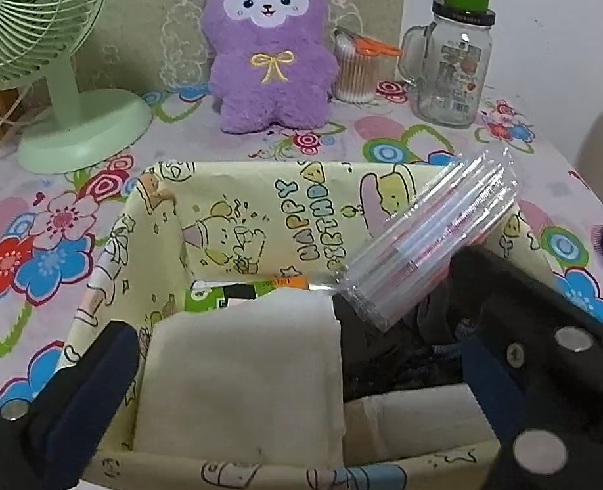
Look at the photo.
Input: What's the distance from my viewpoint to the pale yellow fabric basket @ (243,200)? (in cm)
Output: 21.0 cm.
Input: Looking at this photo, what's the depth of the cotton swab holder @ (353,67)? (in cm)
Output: 43.3 cm.
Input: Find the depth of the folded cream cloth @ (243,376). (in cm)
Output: 14.6 cm.
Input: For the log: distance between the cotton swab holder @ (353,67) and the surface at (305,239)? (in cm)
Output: 29.3 cm.
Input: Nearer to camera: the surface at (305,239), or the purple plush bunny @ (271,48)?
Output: The surface at (305,239).
